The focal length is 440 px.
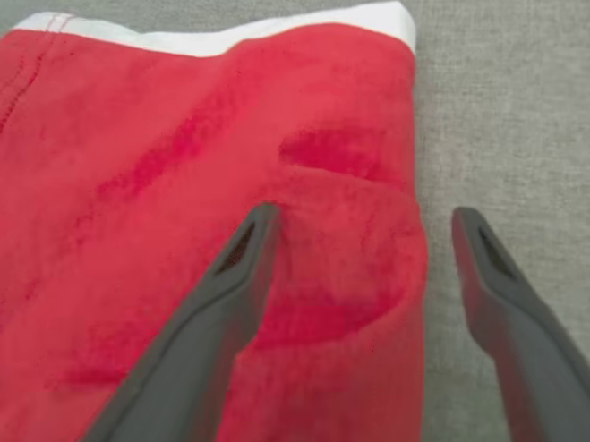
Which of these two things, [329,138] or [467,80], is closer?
[329,138]

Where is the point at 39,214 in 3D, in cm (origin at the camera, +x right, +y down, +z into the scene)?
(-7.3, -0.2, 14.0)

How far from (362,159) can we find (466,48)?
0.217ft

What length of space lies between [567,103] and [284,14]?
0.114 meters

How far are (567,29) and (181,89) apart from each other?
5.14 inches

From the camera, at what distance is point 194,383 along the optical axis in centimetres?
6.9

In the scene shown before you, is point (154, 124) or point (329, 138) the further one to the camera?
point (154, 124)

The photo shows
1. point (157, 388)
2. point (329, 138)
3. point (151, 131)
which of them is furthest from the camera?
point (151, 131)

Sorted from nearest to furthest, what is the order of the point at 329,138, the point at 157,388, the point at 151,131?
the point at 157,388 → the point at 329,138 → the point at 151,131

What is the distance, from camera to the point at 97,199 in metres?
0.137

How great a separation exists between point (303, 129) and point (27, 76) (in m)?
0.095

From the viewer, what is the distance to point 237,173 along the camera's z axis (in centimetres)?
12.3

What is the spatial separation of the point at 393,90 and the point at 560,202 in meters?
0.061

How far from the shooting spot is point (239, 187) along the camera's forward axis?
121 millimetres

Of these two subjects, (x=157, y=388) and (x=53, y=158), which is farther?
(x=53, y=158)

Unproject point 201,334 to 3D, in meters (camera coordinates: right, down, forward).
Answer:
(-0.015, 0.018, 0.076)

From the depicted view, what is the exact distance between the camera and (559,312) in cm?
11.4

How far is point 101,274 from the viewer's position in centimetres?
13.1

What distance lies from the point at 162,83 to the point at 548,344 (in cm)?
12.9

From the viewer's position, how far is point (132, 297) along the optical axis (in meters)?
0.126

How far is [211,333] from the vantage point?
7.6 cm

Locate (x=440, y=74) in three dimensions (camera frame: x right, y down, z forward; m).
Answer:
(0.050, -0.052, 0.145)

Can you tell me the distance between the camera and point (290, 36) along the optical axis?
0.437 feet
